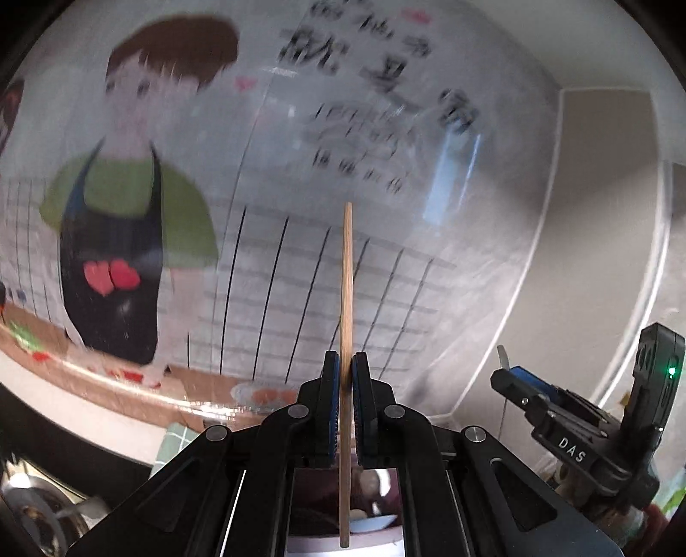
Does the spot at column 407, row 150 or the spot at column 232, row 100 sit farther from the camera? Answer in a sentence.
I think the spot at column 407, row 150.
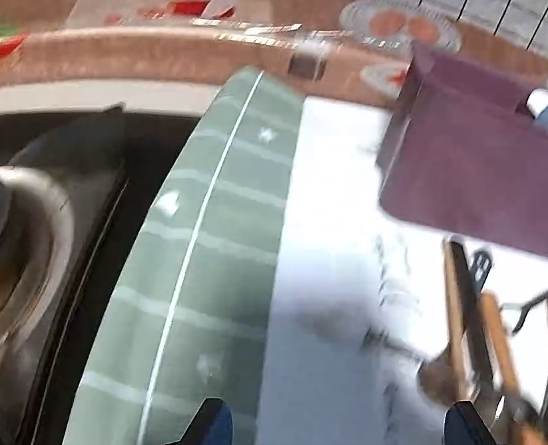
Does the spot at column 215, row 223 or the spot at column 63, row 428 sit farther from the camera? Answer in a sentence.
I think the spot at column 215, row 223.
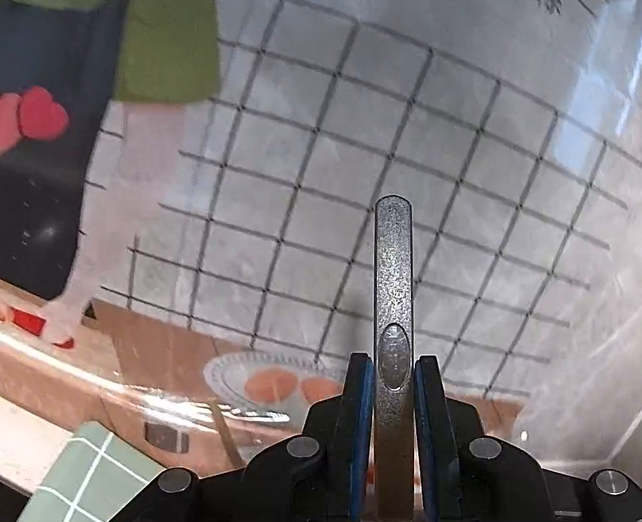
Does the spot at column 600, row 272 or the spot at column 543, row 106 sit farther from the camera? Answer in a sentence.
I think the spot at column 600, row 272.
